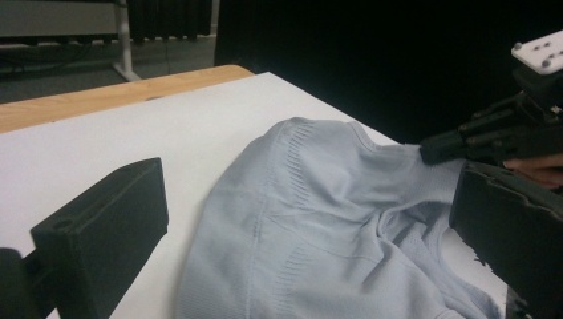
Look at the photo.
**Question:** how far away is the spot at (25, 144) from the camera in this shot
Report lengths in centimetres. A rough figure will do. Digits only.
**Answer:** 30

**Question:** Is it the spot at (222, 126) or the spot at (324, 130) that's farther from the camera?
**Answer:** spot at (222, 126)

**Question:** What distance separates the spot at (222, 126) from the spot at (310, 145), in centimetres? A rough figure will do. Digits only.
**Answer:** 15

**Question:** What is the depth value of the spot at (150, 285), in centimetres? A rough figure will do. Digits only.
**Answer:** 22

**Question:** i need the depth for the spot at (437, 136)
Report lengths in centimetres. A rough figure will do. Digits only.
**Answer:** 30

